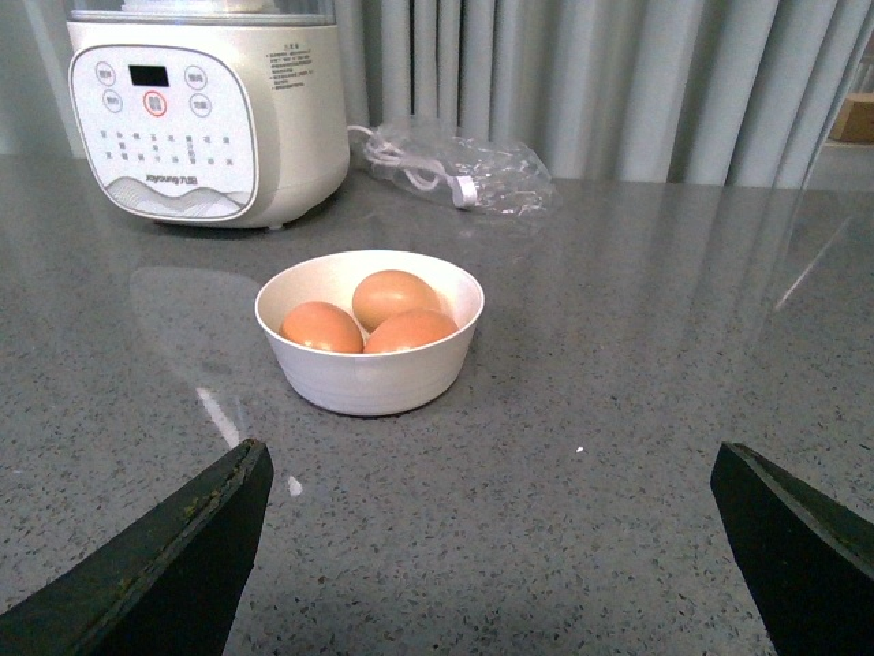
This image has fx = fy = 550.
**how far ahead along the gripper direction is the egg located at 317,324**
Approx. 15.9 cm

**Are my fingertips within 25 cm of the bowl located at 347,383?**
Yes

**With respect to the gripper, is the egg located at 317,324 located on the left or on the right?**
Left

